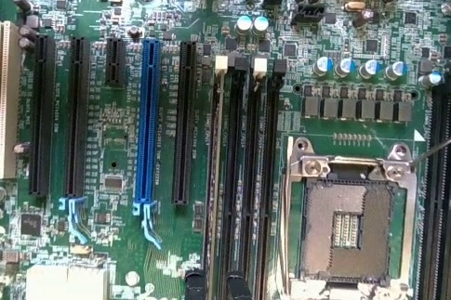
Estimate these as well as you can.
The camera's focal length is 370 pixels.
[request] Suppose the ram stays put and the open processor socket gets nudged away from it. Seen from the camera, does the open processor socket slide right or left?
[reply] right
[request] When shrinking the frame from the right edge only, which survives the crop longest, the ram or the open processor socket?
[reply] the ram
